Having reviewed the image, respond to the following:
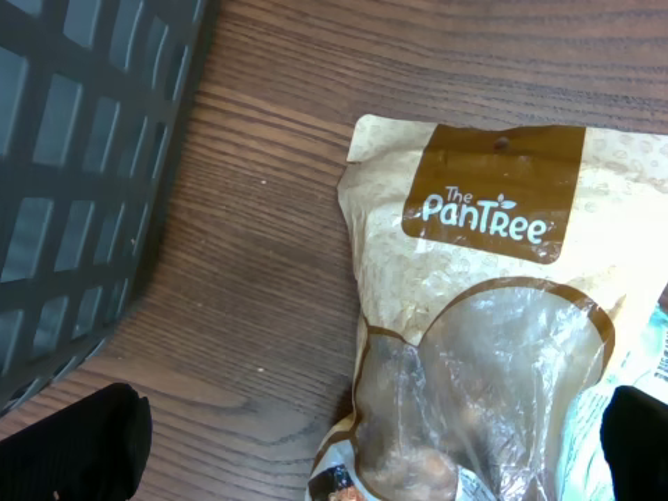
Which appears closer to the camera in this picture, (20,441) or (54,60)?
(20,441)

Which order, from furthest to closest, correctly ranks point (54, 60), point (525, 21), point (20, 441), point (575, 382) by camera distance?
point (525, 21), point (575, 382), point (54, 60), point (20, 441)

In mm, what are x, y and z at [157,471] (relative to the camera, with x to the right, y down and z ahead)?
(-104, 130, 271)

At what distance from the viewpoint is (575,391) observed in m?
0.179

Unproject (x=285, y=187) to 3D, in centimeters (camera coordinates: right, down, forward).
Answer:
(-2.6, -3.5, 25.1)

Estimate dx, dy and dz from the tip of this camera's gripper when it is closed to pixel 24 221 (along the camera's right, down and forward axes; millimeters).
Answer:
(-93, -42, 39)

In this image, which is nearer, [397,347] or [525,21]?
[397,347]

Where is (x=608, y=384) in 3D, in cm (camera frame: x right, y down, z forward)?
(13.2, 6.5, 20.8)

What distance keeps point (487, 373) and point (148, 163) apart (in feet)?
0.557

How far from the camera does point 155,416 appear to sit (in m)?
0.270

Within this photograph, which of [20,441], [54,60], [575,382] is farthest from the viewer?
[575,382]

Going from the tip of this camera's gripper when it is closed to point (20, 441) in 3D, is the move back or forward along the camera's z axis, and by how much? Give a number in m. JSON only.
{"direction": "back", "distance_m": 0.026}

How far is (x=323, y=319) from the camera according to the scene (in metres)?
0.252

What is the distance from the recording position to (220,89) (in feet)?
0.829

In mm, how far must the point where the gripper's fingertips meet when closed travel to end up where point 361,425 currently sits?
137

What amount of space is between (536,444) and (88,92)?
205 mm

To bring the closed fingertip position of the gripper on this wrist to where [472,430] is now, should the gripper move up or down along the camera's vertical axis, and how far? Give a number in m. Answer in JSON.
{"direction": "down", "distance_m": 0.041}

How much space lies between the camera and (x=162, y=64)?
185 millimetres

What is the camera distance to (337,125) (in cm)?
24.5

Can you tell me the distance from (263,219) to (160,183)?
56 mm

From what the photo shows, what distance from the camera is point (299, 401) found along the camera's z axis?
0.257 m

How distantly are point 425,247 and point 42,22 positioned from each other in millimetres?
154

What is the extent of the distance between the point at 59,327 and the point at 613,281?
21.4 centimetres

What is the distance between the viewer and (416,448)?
0.646 feet

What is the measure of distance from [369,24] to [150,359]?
0.224 m

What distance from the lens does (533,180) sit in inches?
7.42

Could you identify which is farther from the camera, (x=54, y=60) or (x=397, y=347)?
(x=397, y=347)
